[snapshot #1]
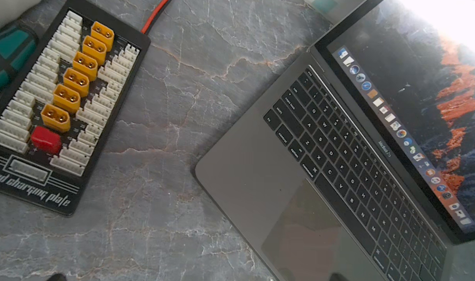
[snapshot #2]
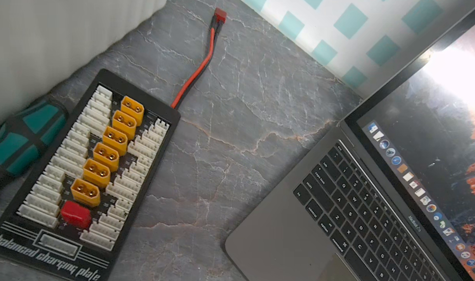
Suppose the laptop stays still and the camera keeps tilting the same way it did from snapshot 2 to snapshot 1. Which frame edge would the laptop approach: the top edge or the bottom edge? The top edge.
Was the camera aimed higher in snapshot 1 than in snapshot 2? No.
